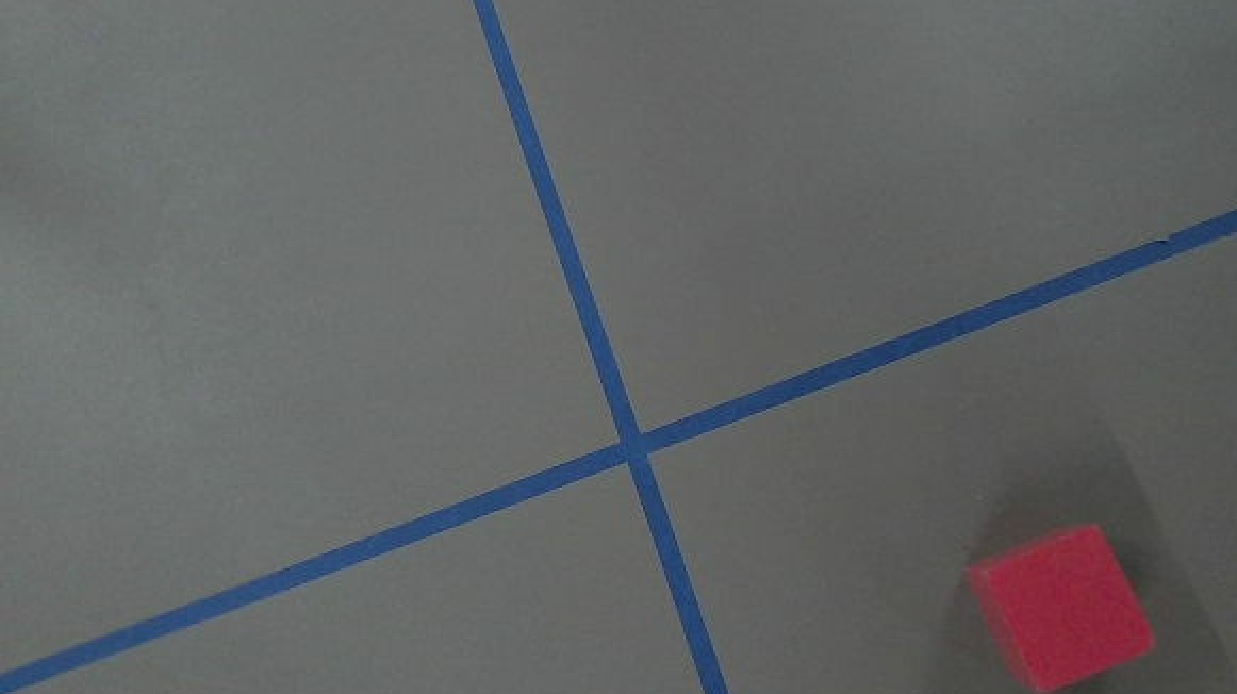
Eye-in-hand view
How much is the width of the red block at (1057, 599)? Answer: 5.4 centimeters.
